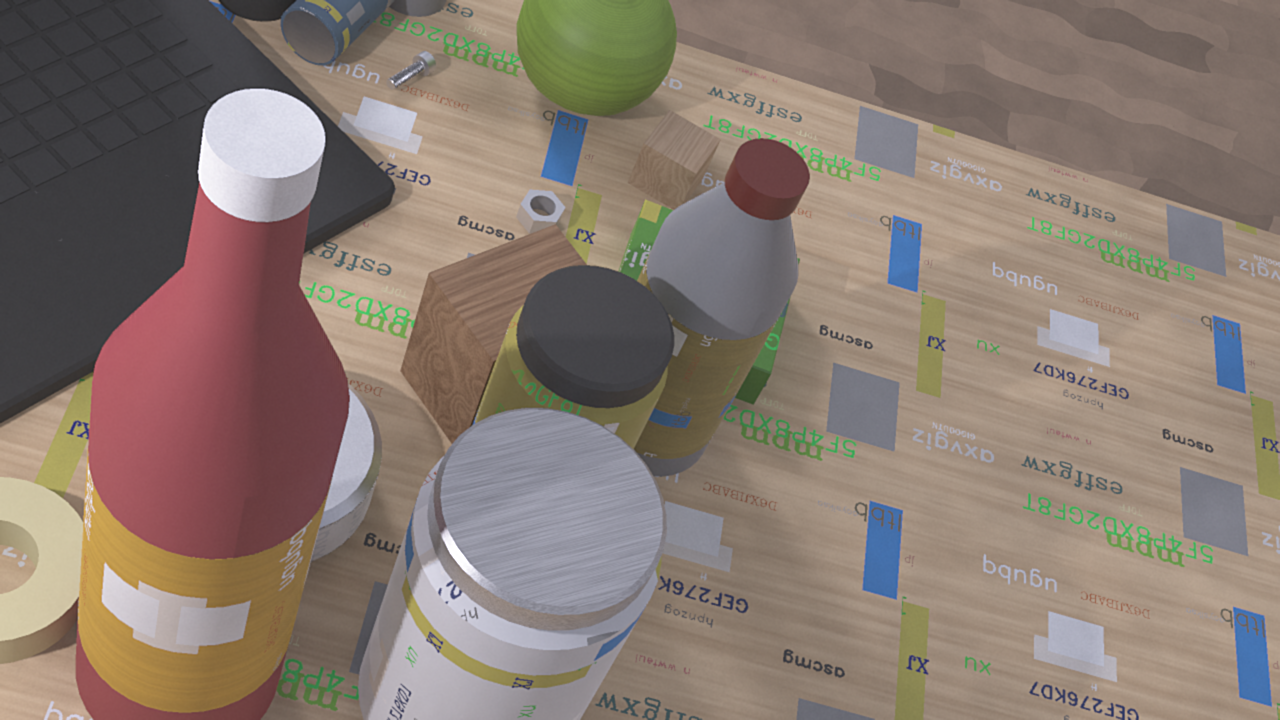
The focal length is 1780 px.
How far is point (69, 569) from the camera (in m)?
0.671
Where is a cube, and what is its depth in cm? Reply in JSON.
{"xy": [673, 160], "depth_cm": 87.0}
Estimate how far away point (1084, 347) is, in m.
0.915
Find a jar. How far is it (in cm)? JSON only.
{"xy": [516, 574], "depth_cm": 57.1}
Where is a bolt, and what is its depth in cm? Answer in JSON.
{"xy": [418, 67], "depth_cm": 89.0}
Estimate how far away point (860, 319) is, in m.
0.883
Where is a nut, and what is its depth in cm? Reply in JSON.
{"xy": [543, 204], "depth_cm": 86.4}
